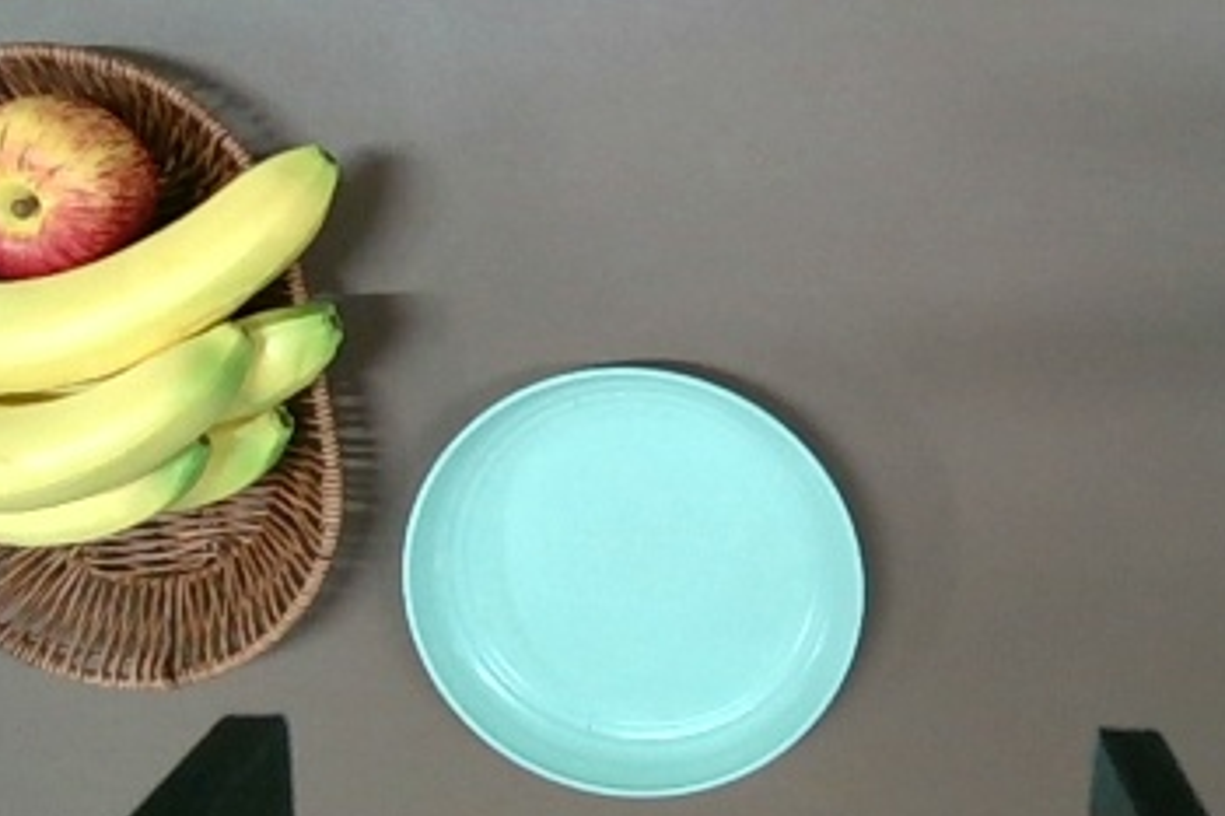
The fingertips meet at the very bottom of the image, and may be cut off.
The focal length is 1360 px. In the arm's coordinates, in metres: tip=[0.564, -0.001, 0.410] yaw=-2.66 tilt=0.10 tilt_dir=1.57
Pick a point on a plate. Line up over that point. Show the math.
Plate: pixel (635, 583)
Where the gripper would land: (800, 269)
Offset right in the image ~ -0.076 m
Offset up in the image ~ -0.140 m
Image right, in the arm's axes = (cos(yaw), sin(yaw)) = (cos(-2.66), sin(-2.66)) = (-0.886, -0.463)
Image up, in the arm's axes = (-sin(yaw), cos(yaw)) = (0.463, -0.886)
Move = offset right * image right + offset up * image up = -0.076 * (-0.886, -0.463) + (-0.140) * (0.463, -0.886) = (0.003, 0.159) m
New position = tip + move = (0.564, -0.001) + (0.003, 0.159) = (0.567, 0.158) m
Distance to move = sqrt(0.003**2 + 0.159**2) = 0.159 m
Lined up to begin with (within 0.02 m)? 0.159 >= 0.02, so no
